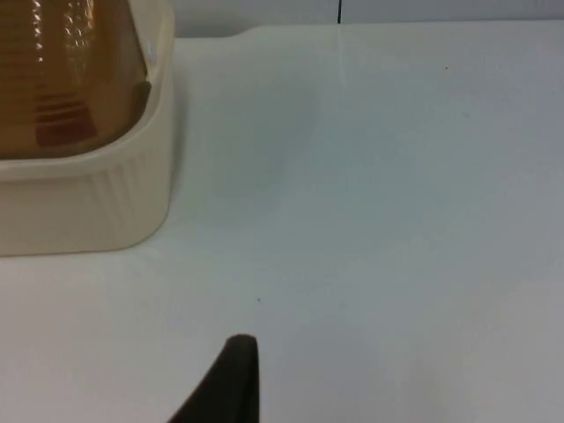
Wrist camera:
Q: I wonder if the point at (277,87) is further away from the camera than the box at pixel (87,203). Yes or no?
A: yes
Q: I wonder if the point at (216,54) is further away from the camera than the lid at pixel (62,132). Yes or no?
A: yes
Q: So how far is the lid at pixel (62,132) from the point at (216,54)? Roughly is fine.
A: 36cm or so.
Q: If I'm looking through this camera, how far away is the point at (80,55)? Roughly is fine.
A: I'd say 39cm.
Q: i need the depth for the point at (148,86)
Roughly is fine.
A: Somewhere near 44cm.
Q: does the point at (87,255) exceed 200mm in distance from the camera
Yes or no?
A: yes
